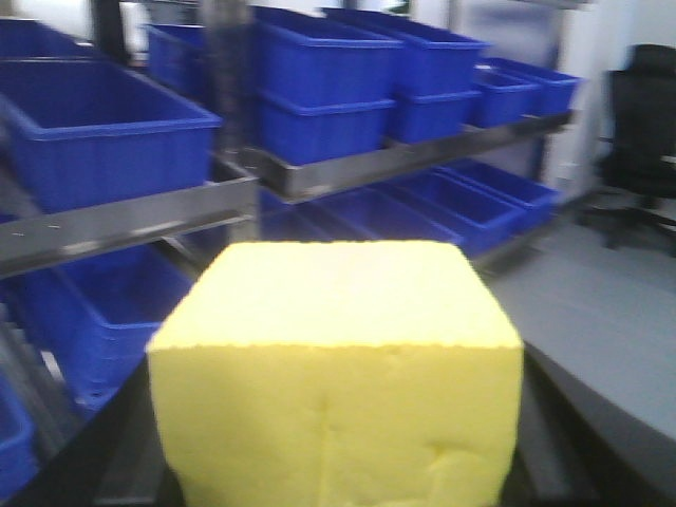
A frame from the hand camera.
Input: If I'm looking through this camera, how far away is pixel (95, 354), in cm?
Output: 111.7 centimeters.
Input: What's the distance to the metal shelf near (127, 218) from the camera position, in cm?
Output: 97.5 centimeters.
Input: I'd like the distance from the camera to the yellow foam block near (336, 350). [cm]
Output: 7.8 centimeters.
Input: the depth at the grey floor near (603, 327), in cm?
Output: 250.4 centimeters.
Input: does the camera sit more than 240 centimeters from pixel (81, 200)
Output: No.
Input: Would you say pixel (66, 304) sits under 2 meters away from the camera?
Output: Yes.
